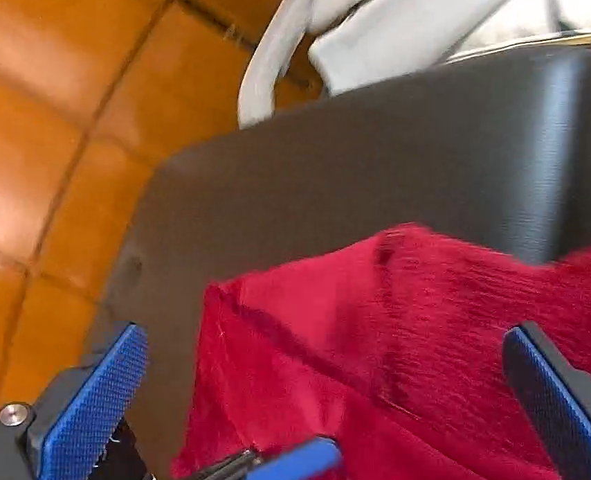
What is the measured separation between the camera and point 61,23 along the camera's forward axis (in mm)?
872

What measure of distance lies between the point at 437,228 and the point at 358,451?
119mm

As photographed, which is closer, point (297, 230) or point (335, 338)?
point (335, 338)

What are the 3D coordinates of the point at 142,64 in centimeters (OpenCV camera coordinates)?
(-41.0, -45.2, 100.0)

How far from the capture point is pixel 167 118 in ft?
3.451

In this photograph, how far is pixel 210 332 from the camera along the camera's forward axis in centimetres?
30.3

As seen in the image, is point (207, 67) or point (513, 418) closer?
point (513, 418)

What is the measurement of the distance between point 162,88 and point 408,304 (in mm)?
1026

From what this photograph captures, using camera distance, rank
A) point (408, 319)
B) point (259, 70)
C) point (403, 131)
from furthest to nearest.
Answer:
point (259, 70)
point (403, 131)
point (408, 319)

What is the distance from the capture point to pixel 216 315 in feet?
0.987

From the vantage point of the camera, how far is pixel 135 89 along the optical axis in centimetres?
100.1

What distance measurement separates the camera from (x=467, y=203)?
0.667 feet

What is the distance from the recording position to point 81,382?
0.084 meters

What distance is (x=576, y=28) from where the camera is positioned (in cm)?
28.2

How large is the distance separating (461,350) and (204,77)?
109.4 cm

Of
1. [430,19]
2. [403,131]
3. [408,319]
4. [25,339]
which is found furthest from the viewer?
[25,339]

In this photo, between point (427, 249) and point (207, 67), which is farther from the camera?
point (207, 67)

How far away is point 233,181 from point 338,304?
27.9cm

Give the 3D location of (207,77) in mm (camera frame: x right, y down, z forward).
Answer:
(-246, -440, 1093)

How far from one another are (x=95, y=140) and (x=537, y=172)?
40.52 inches

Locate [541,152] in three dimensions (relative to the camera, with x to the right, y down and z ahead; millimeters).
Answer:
(118, -40, 177)

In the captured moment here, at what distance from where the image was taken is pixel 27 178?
88.7cm

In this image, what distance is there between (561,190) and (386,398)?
123mm
